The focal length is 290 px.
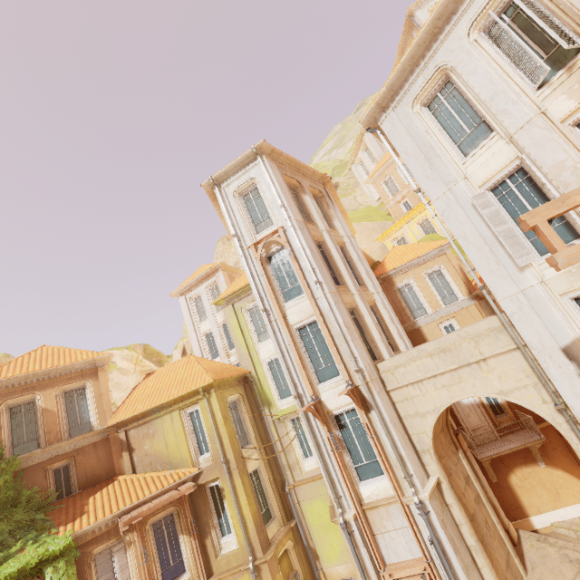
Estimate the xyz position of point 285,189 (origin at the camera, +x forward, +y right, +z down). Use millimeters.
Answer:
(14352, -247, -4956)

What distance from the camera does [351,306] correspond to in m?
13.8

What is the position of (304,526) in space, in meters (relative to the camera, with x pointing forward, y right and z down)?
(15.83, 0.77, 12.89)

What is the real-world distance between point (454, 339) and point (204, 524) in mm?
14609

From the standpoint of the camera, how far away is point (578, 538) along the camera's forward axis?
15117 millimetres

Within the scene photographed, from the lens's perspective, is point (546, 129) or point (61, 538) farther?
point (61, 538)

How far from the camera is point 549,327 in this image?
810 centimetres

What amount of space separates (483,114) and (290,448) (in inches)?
704

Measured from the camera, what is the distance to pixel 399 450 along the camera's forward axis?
33.9 feet

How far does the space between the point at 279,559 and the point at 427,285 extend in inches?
718

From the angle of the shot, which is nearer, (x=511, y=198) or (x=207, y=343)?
(x=511, y=198)

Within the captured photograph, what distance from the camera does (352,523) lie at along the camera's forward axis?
34.0ft

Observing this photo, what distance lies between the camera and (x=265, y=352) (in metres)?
19.0

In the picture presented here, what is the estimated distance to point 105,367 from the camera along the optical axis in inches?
747

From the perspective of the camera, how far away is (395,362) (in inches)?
456

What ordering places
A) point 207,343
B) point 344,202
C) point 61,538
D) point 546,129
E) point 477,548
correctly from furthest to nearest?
1. point 344,202
2. point 207,343
3. point 61,538
4. point 477,548
5. point 546,129

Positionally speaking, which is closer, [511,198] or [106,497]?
[511,198]

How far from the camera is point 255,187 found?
49.9 feet

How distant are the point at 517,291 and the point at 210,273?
952 inches

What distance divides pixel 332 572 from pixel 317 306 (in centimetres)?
1421

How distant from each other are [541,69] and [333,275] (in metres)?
9.63

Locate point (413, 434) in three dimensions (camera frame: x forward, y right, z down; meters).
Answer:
(11.05, 4.72, 5.51)

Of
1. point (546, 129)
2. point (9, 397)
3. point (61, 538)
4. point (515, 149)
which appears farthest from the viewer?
point (9, 397)
